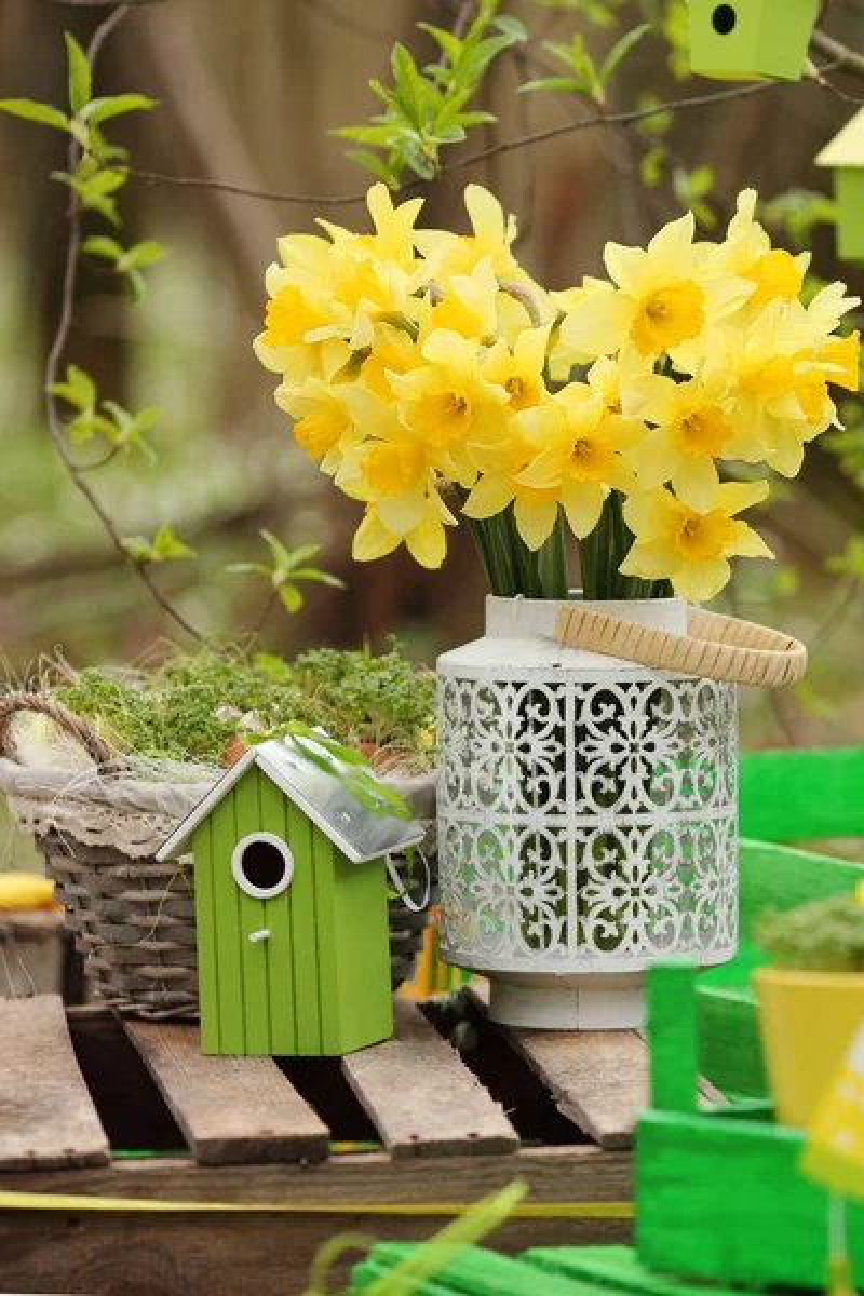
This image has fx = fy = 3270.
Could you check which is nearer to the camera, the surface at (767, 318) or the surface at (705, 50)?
surface at (767, 318)
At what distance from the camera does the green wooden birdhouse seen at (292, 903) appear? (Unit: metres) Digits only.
1.77
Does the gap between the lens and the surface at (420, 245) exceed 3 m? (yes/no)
No
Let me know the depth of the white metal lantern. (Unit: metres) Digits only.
1.79
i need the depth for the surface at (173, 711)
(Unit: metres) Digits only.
1.90
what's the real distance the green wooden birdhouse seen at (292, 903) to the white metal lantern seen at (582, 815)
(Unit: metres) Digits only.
0.17
